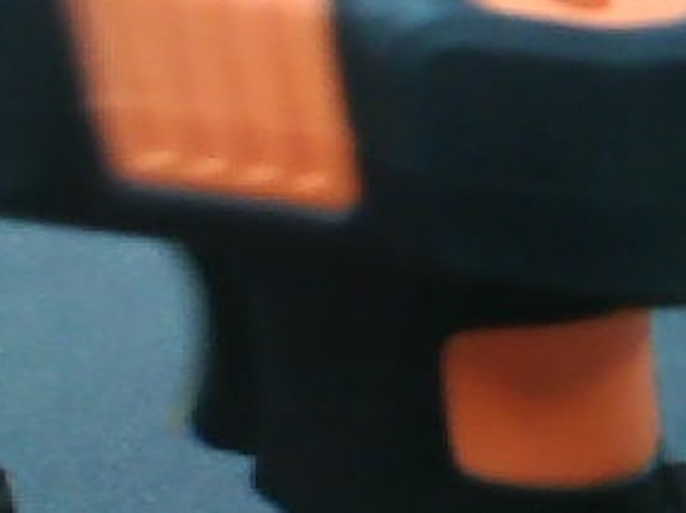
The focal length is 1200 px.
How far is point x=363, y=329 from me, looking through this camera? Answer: That's 120 millimeters.
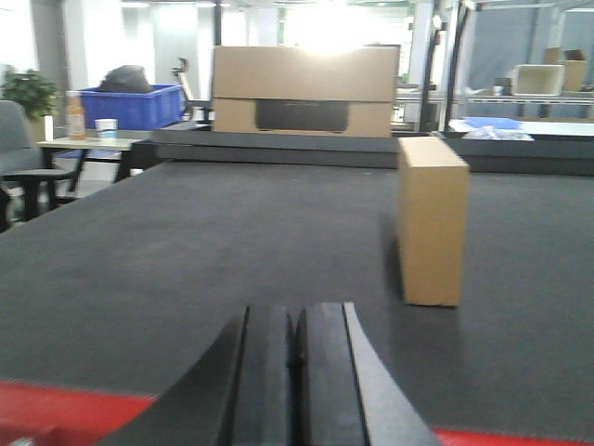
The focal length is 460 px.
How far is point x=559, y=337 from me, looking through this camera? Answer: That's 430 millimeters.
